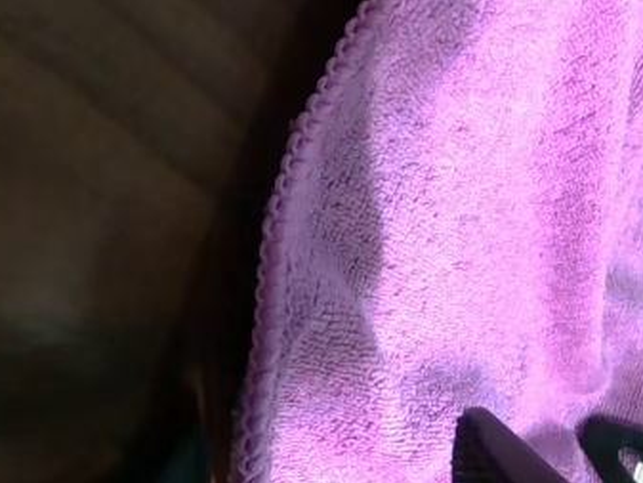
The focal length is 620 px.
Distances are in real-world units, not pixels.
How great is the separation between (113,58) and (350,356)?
6.6cm

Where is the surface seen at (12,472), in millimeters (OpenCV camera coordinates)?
(-38, 29, 77)

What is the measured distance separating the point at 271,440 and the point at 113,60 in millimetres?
61

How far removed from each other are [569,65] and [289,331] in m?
0.098

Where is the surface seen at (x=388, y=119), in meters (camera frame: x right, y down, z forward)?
(0.011, -0.020, 0.103)

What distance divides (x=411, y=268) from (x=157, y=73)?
65mm

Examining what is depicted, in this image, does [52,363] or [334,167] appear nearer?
[52,363]

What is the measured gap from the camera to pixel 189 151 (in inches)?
3.20

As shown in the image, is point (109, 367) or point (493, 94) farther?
point (493, 94)

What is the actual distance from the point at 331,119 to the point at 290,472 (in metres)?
0.059

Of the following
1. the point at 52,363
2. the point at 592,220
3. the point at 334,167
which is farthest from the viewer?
the point at 592,220

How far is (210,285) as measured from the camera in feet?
0.305

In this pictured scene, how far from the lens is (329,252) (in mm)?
102

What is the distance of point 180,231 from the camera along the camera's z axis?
0.278ft

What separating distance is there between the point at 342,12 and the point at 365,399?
69mm

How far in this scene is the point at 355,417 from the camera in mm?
116

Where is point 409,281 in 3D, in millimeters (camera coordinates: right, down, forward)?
(17, 8, 122)

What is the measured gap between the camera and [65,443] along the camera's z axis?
0.082 meters

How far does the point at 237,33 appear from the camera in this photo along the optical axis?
81 mm

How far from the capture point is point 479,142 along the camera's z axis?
125mm

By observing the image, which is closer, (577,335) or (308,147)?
(308,147)

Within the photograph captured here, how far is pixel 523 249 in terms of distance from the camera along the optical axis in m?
0.165

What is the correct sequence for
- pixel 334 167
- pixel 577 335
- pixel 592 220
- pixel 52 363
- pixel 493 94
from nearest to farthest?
pixel 52 363, pixel 334 167, pixel 493 94, pixel 592 220, pixel 577 335
